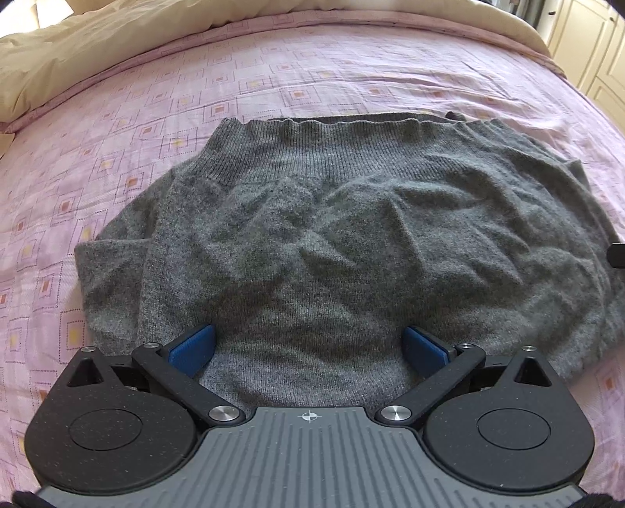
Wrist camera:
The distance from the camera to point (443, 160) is 0.190 metres.
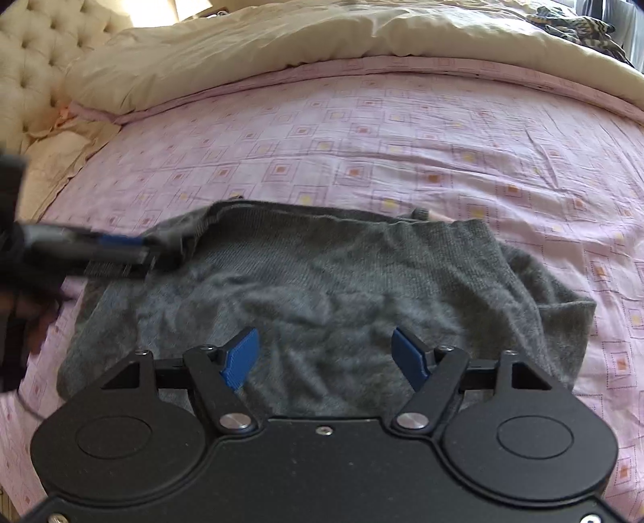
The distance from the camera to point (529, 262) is 0.186 metres.
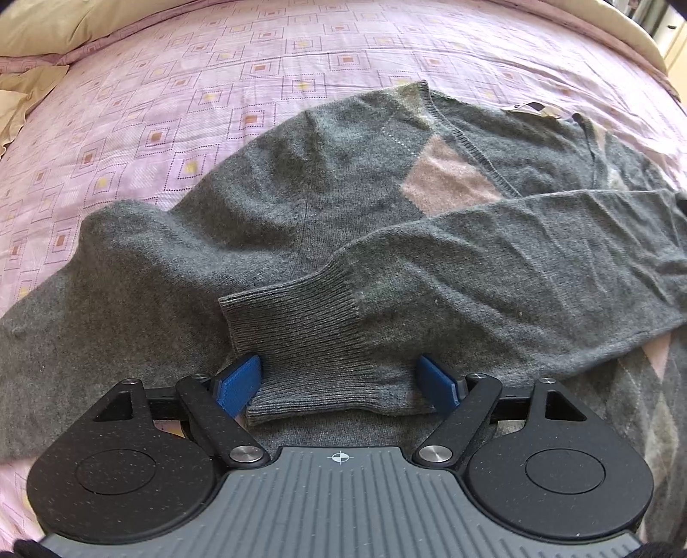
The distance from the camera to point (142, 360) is 0.136 metres.
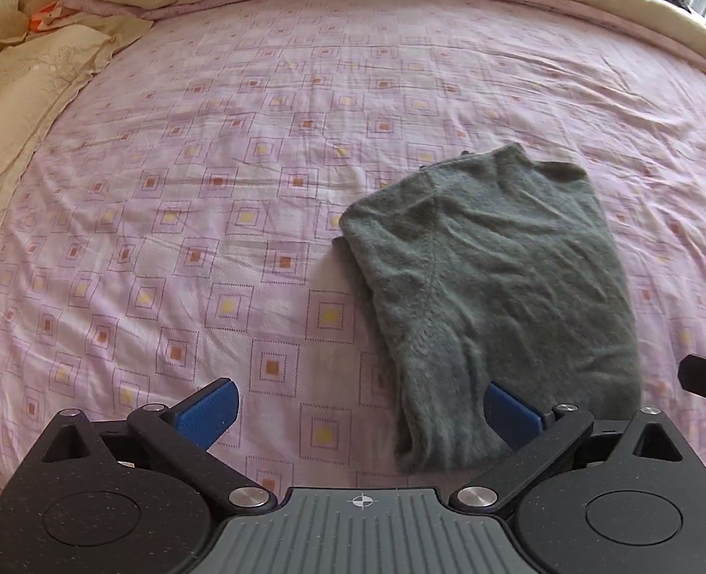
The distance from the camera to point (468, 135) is 0.350 metres.
